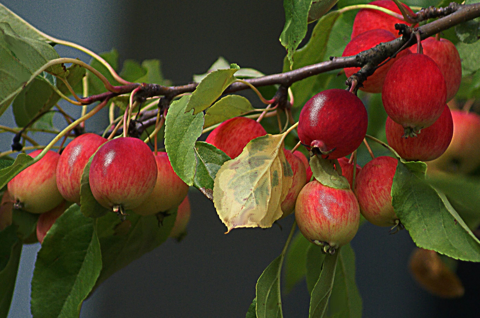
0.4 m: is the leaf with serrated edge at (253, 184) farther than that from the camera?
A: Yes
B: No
B
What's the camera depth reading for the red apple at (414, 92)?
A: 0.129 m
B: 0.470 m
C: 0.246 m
C
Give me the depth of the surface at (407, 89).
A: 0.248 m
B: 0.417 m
A
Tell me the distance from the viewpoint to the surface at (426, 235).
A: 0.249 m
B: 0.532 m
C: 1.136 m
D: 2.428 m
A
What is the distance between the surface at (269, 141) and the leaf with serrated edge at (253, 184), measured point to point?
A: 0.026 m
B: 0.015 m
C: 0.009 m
A
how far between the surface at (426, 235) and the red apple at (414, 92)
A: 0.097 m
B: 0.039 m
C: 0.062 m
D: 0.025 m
C
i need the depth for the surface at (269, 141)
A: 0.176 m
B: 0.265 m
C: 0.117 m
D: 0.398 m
B
